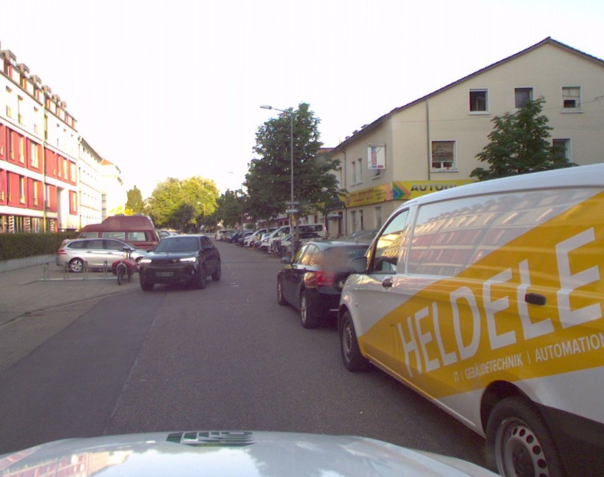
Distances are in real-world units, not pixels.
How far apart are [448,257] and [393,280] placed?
0.88 meters

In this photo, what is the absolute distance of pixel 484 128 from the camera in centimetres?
3213

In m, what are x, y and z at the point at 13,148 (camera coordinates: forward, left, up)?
(39.53, 23.89, 7.29)

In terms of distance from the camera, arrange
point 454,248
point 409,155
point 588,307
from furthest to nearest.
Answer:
point 409,155 > point 454,248 > point 588,307

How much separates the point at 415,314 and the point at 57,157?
2196 inches

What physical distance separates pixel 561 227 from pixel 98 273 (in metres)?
19.9

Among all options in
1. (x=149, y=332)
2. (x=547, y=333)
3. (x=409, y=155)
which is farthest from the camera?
(x=409, y=155)

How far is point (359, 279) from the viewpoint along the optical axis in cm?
561

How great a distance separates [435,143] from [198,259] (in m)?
21.1

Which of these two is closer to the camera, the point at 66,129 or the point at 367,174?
the point at 367,174

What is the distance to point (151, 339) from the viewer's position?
744 centimetres

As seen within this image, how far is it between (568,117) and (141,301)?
29153mm

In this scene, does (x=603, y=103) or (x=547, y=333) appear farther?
(x=603, y=103)

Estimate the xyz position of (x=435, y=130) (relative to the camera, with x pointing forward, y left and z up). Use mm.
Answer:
(31571, -7103, 6023)

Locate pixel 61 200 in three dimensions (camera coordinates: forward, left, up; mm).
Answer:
(55302, 27324, 4253)

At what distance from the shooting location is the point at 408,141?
31281mm

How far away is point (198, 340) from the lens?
747 centimetres

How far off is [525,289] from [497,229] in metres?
0.49

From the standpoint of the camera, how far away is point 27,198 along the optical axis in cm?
4269

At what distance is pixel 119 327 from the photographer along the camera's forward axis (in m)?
8.50

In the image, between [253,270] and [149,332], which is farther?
[253,270]

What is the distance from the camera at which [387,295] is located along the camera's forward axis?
4.81 meters

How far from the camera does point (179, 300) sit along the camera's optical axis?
11863 millimetres
